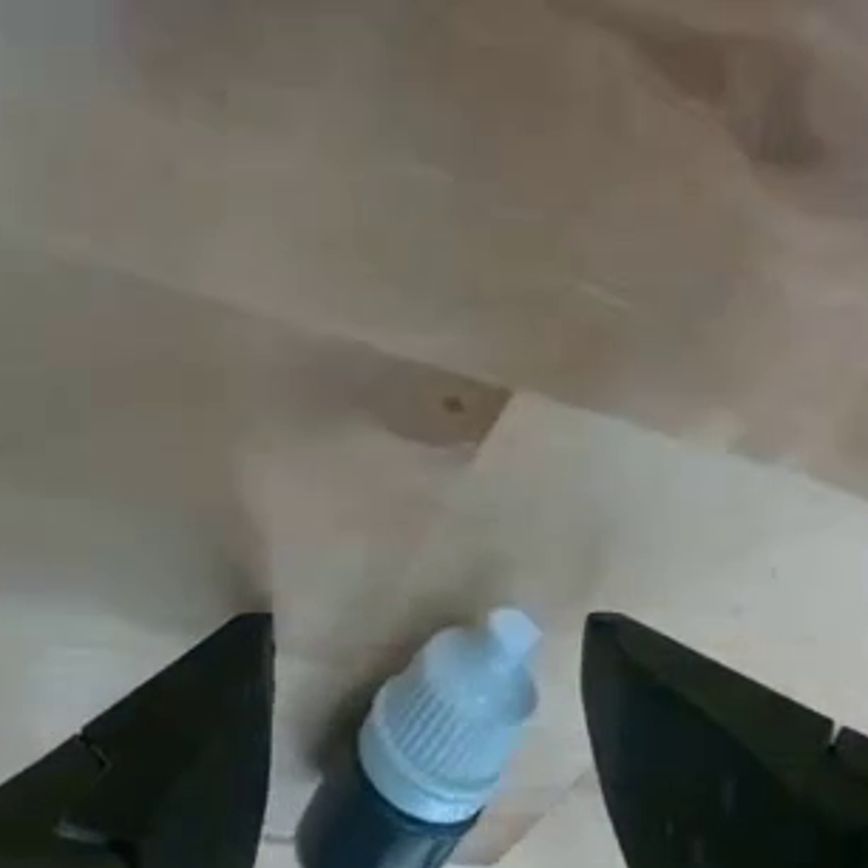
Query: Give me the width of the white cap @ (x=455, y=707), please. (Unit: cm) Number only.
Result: 1.6
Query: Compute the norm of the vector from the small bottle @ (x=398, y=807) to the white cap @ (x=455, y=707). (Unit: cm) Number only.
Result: 1.6
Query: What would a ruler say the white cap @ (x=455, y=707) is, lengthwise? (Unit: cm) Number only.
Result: 2.7
